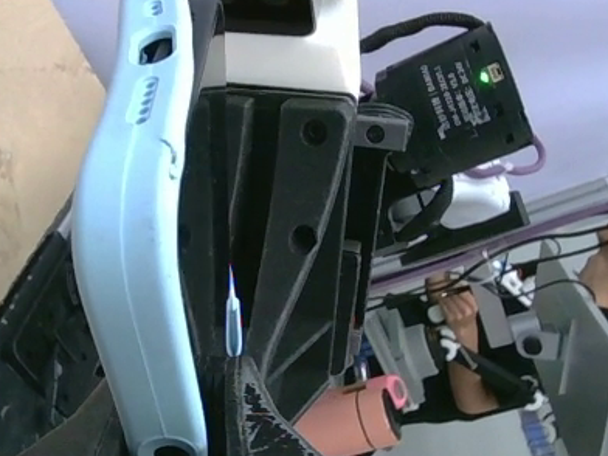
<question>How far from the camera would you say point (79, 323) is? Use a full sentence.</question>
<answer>In this image, the depth of point (79, 323) is roughly 47 cm.</answer>
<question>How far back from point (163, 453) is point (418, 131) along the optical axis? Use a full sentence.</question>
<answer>The range offset of point (418, 131) beyond point (163, 453) is 19 cm.</answer>
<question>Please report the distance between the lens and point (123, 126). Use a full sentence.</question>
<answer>The z-distance from the camera to point (123, 126) is 8 cm.</answer>
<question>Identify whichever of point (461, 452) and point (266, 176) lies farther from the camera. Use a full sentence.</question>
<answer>Ranking point (461, 452) and point (266, 176) by depth, the farther comes out as point (461, 452).</answer>
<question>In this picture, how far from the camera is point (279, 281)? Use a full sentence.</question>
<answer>From where the picture was taken, point (279, 281) is about 20 cm away.</answer>
